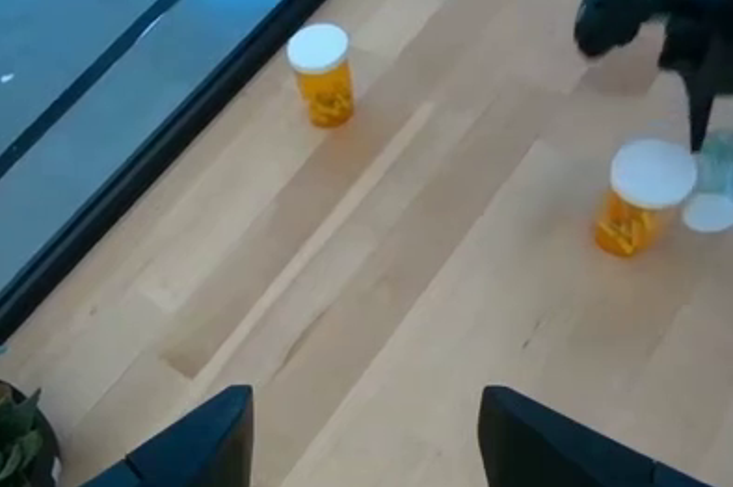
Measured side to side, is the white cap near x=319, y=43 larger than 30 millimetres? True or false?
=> True.
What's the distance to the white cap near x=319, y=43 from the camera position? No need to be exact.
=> ~441 millimetres.
